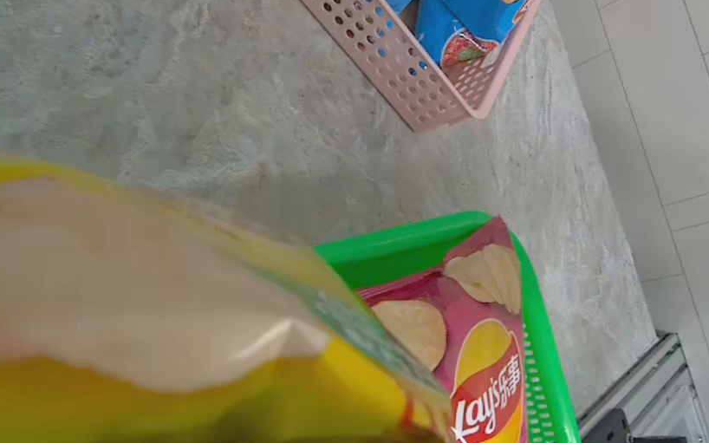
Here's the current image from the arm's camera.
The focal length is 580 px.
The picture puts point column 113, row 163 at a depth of 41.1 cm.
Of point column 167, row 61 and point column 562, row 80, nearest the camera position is point column 167, row 61.
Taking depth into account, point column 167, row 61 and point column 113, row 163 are 8.1 cm apart.
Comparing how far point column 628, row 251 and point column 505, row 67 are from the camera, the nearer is point column 505, row 67.
